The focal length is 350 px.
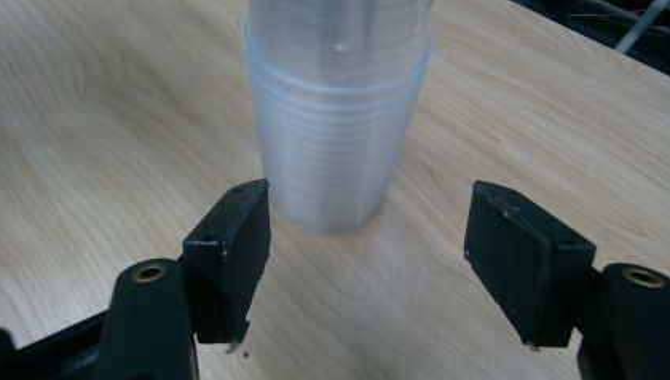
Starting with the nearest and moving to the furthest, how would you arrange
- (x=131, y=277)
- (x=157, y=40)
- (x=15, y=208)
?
(x=131, y=277) → (x=15, y=208) → (x=157, y=40)

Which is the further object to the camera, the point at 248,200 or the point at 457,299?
the point at 457,299

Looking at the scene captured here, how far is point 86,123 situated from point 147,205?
8.2 centimetres

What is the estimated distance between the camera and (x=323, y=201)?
16.5cm

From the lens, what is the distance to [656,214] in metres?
0.215

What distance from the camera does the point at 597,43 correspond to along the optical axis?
324 millimetres

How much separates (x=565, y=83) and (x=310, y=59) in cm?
27.1

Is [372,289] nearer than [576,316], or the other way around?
[576,316]

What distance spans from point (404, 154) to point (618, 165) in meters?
0.150

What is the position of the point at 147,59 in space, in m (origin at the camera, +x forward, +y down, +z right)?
(0.263, -0.099, -0.143)

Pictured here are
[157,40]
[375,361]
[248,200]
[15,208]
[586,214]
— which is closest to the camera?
[248,200]

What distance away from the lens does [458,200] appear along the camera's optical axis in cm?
21.0

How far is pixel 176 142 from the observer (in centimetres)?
21.8

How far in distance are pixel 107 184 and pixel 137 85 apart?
88 mm

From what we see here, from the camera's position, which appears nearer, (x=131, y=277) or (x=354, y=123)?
(x=131, y=277)

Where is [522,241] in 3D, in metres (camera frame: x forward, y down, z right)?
(0.078, 0.012, 0.042)

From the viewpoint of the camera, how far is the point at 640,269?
67 mm

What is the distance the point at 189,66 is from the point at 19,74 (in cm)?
11.4

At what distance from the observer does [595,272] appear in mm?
69

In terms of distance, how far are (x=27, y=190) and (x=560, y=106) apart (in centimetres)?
36.1

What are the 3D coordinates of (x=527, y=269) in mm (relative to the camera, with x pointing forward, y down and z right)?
(76, 17, 42)

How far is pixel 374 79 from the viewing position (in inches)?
4.45

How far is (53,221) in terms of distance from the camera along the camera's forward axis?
0.181 metres
